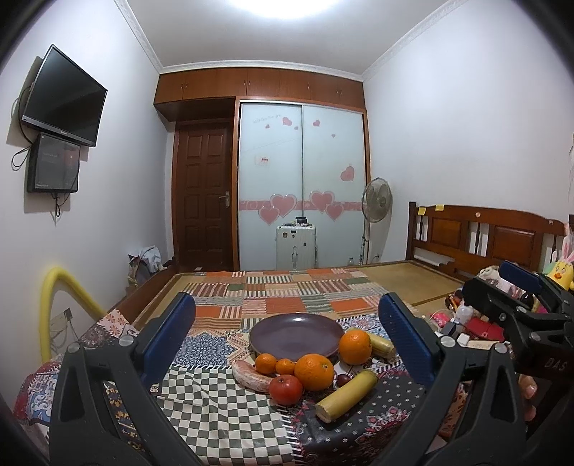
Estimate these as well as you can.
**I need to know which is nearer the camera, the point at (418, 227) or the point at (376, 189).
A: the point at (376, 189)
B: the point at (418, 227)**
B

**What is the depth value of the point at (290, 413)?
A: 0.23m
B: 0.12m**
A

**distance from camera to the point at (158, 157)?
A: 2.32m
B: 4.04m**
A

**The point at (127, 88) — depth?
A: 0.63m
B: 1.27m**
B

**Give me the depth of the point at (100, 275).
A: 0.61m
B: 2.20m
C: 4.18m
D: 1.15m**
D

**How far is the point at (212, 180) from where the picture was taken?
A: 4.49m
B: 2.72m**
B

